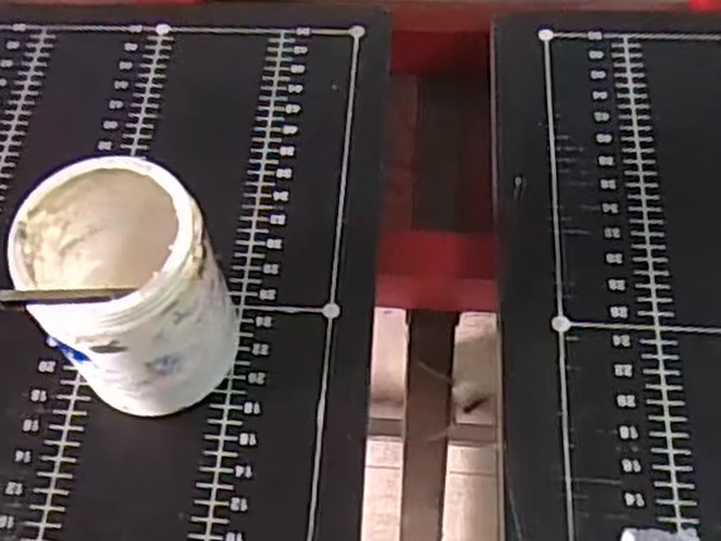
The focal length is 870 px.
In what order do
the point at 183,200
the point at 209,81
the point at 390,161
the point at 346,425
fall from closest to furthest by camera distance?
the point at 183,200
the point at 346,425
the point at 209,81
the point at 390,161

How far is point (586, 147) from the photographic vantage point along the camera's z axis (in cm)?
63.5

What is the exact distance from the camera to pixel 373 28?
707 mm

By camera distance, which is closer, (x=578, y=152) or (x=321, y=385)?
(x=321, y=385)

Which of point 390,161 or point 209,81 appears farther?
point 390,161

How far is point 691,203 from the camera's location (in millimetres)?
606

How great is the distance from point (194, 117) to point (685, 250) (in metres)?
0.37

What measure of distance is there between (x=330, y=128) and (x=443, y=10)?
0.22 meters

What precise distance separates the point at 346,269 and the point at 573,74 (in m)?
0.24

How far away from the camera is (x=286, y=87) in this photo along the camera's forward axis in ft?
2.20

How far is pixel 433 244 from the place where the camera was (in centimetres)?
69.9

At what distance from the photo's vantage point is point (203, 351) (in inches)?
19.66

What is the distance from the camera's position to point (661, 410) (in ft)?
1.76

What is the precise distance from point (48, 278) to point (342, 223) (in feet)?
0.68

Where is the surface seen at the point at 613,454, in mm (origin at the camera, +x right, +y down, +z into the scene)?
(150, 109, 522)

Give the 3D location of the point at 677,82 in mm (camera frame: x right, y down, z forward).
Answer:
(237, -141, 662)

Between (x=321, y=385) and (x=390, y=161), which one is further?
(x=390, y=161)

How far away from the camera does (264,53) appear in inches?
27.07

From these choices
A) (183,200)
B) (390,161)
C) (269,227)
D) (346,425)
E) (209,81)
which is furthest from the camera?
(390,161)

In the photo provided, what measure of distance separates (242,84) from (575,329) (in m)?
0.31

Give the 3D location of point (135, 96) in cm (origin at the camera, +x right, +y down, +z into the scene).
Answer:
(-17.7, -13.7, 67.3)

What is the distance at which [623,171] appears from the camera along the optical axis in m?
0.62

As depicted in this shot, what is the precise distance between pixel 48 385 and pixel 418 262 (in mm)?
299
